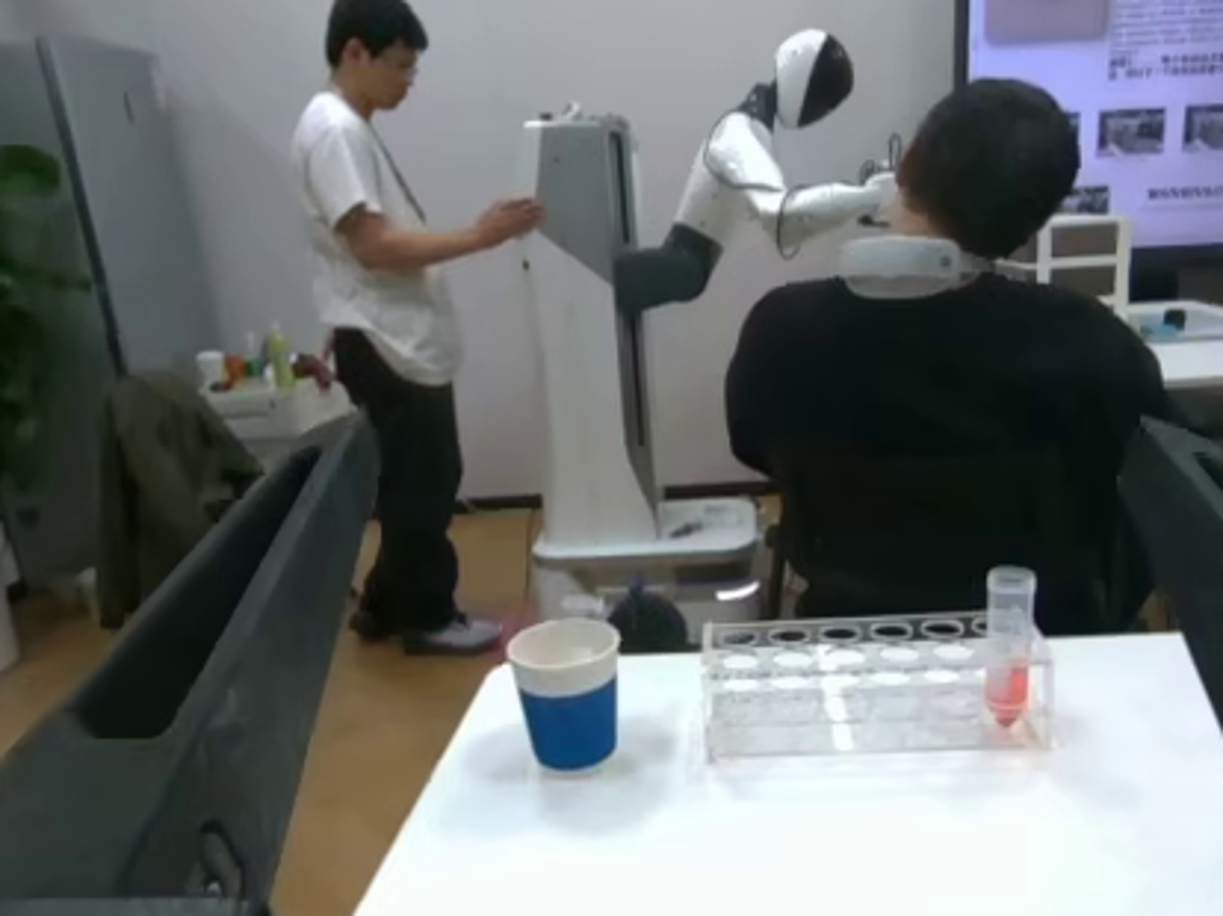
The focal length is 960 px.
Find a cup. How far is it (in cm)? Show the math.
Location: (562, 654)
Endpoints: (562, 621), (562, 769)
Size in pixels = 769 − 621 = 148 px
Actual size ≈ 10.3 cm
Distance = focal length × actual size ÷ size in pixels = 960 × 10.3 ÷ 148 = 66.8 cm
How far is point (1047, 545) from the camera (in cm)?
132.6
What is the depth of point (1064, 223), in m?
2.159
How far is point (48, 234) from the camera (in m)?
2.881
